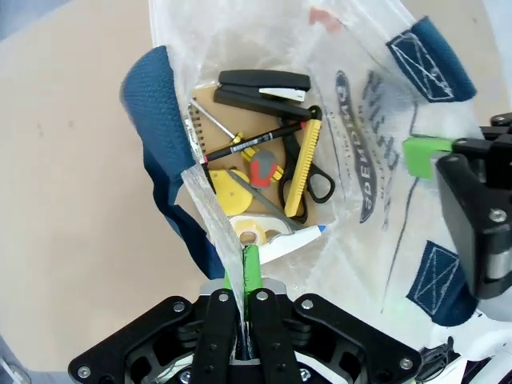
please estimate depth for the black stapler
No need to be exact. 353 millimeters
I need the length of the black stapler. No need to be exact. 109 millimeters
